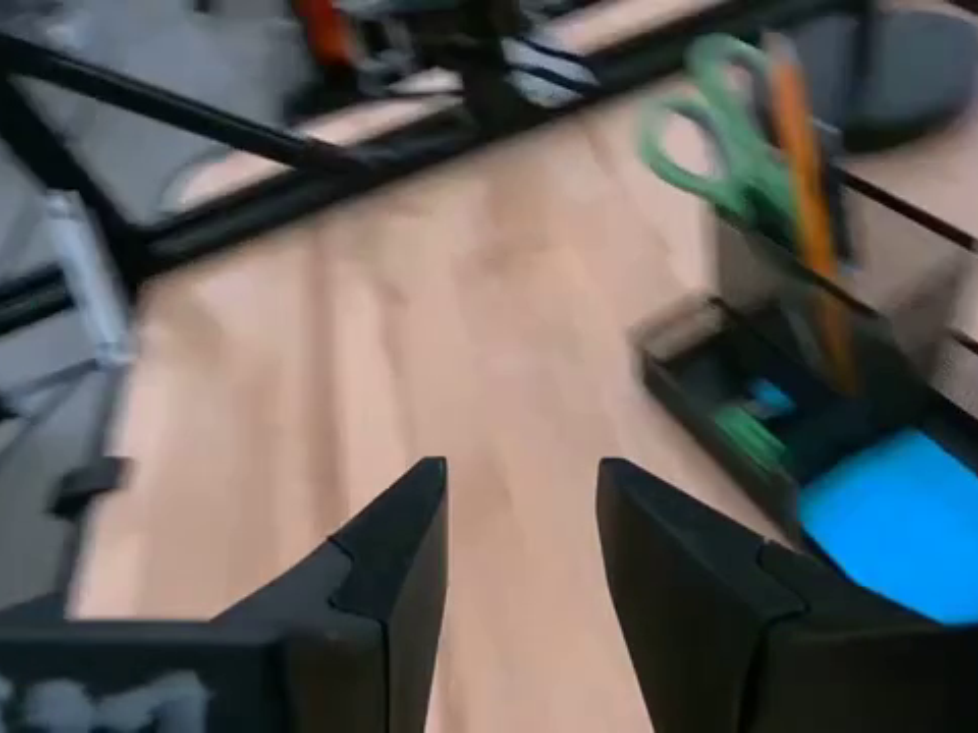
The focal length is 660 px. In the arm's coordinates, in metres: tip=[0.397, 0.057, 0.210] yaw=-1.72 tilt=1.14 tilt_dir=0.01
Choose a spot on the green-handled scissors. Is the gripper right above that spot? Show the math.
Green-handled scissors: pixel (750, 184)
Where the gripper would land: below the image
Offset right in the image ≈ 0.092 m
Offset up in the image ≈ 0.197 m
Image right, in the arm's axes = (cos(yaw), sin(yaw)) = (cos(-1.72), sin(-1.72)) = (-0.149, -0.989)
Image up, in the arm's axes = (-sin(yaw), cos(yaw)) = (0.989, -0.149)
Move = offset right × image right + offset up × image up = 0.092 × (-0.149, -0.989) + 0.197 × (0.989, -0.149) = (0.181, -0.120) m
Goal = tip + move = (0.397, 0.057) + (0.181, -0.120) = (0.578, -0.063) m
Length of the move = √(0.181² + (-0.120)²) = 0.217 m
Lined up (within 0.02 m)? 0.217 ≥ 0.02, so no
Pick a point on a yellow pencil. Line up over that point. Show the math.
Yellow pencil: pixel (791, 115)
Where the gripper would land: below the image
Offset right in the image ≈ 0.109 m
Offset up in the image ≈ 0.197 m
Image right, in the arm's axes = (cos(yaw), sin(yaw)) = (cos(-1.72), sin(-1.72)) = (-0.149, -0.989)
Image up, in the arm's axes = (-sin(yaw), cos(yaw)) = (0.989, -0.149)
Move = offset right × image right + offset up × image up = 0.109 × (-0.149, -0.989) + 0.197 × (0.989, -0.149) = (0.179, -0.137) m
Goal = tip + move = (0.397, 0.057) + (0.179, -0.137) = (0.576, -0.080) m
Length of the move = √(0.179² + (-0.137)²) = 0.225 m
Lined up to begin with (within 0.02 m)? 0.225 ≥ 0.02, so no
